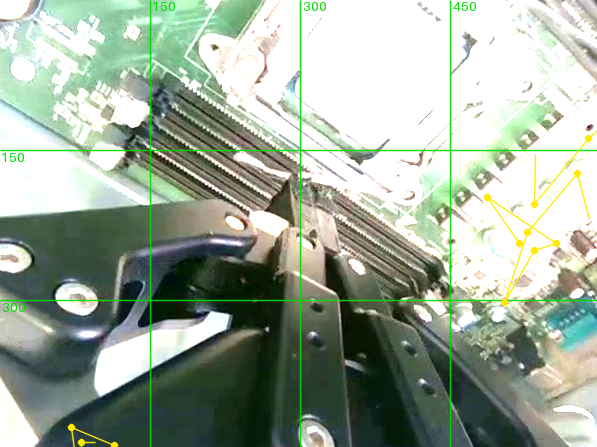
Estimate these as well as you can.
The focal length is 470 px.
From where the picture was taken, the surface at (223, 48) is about 160 mm away.
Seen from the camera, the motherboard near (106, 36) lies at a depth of 158 mm.
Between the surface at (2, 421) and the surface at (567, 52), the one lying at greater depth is the surface at (567, 52).
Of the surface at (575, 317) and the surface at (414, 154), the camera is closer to the surface at (414, 154).
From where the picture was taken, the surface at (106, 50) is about 160 mm away.
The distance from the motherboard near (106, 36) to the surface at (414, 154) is 118 mm.
